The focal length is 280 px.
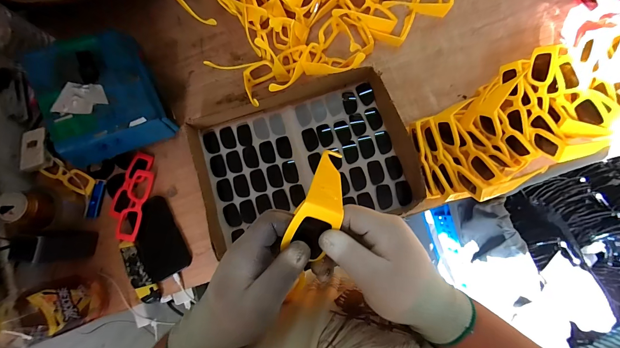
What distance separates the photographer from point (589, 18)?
0.621 m

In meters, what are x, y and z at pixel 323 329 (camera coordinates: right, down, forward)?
(0.012, 0.140, 0.255)

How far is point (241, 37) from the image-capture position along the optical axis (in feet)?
2.192

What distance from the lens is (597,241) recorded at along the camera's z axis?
0.735 metres

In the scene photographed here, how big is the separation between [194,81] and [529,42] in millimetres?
771

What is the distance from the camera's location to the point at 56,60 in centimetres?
54.6

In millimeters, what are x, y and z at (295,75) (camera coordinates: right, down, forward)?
(-29, -207, 589)

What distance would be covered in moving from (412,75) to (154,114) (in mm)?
554

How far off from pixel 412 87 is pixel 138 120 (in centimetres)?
57.1

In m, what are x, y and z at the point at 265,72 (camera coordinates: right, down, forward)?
(-0.103, -0.237, 0.655)

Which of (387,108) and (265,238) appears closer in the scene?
(265,238)

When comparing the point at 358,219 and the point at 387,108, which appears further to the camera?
the point at 387,108

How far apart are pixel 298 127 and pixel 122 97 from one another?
0.352 meters

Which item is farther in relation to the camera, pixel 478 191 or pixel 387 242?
pixel 478 191

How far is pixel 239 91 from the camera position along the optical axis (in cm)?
65.5

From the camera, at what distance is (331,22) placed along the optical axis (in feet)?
2.074

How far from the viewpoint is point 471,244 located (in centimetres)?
73.1

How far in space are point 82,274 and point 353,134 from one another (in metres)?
0.639

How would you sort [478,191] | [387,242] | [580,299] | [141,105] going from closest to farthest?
[387,242], [478,191], [141,105], [580,299]

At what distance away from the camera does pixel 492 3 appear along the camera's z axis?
0.654 metres

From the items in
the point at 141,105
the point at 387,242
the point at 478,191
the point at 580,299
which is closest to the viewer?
the point at 387,242

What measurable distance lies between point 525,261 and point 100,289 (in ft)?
2.825

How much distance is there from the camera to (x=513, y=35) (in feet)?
2.095
